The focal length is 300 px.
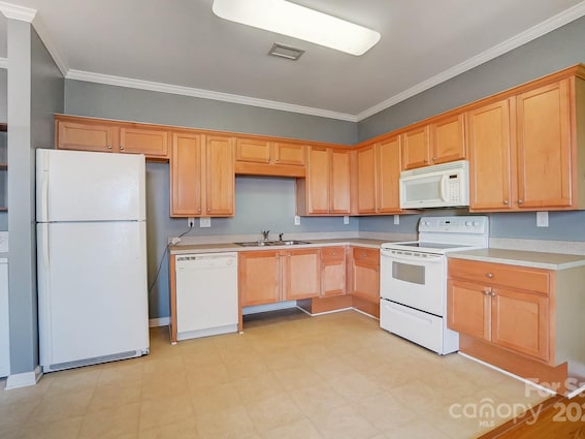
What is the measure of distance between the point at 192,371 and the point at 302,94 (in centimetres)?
322

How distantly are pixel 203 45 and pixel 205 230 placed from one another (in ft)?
6.39

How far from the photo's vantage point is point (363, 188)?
3.99 meters

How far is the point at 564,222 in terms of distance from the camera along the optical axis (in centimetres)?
225

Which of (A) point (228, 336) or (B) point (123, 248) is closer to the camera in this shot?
(B) point (123, 248)

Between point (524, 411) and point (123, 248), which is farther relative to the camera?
point (123, 248)

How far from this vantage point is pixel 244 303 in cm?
325

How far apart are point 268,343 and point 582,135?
300 centimetres

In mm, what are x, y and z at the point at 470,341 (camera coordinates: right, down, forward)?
(1521, 1036, 2514)

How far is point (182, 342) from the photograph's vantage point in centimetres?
299

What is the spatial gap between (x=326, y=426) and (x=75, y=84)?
152 inches

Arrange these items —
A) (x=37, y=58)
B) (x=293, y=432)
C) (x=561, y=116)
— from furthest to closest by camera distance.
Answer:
1. (x=37, y=58)
2. (x=561, y=116)
3. (x=293, y=432)

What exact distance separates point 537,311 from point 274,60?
2986 millimetres

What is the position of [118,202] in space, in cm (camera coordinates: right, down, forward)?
(-147, -14, 258)

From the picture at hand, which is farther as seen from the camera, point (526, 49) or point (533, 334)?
point (526, 49)

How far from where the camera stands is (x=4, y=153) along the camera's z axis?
116 inches

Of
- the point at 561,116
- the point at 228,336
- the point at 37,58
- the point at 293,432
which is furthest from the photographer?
the point at 228,336

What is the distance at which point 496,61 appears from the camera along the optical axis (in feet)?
9.00

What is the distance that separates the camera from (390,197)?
3539 millimetres

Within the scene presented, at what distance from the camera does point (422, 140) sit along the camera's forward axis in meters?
3.11

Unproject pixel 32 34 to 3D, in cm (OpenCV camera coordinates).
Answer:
(-198, -141, 235)

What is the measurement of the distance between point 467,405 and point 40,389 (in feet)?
9.59

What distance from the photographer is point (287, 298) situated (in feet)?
11.3
